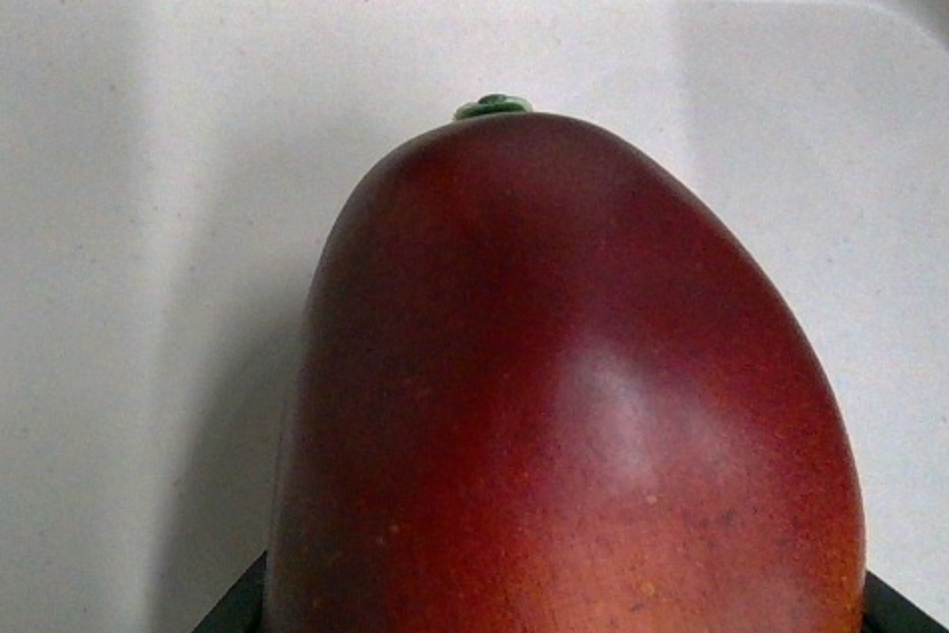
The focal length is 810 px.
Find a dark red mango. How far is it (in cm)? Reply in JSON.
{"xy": [569, 543], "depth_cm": 6.2}
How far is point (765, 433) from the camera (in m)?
0.068
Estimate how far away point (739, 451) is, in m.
0.067
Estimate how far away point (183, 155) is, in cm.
12.6
